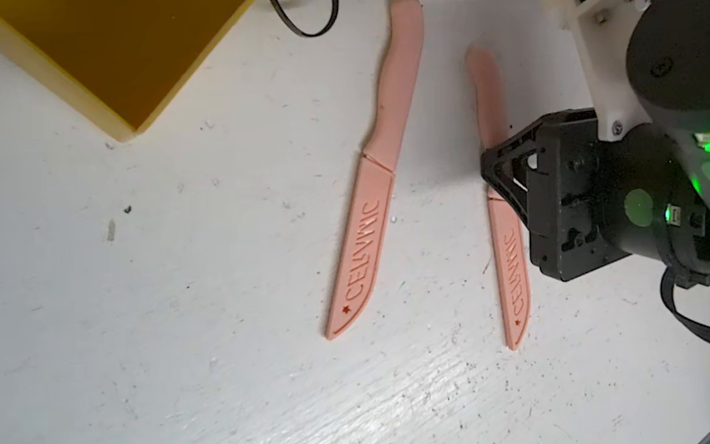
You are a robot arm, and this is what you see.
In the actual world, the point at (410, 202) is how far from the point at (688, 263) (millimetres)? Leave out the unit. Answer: 153
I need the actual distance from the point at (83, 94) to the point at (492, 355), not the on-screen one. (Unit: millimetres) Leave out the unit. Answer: 240
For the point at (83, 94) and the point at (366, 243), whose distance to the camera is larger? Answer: point at (366, 243)
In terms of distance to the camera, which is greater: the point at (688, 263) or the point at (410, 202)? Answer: point at (410, 202)
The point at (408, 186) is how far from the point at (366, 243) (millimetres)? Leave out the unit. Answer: 40
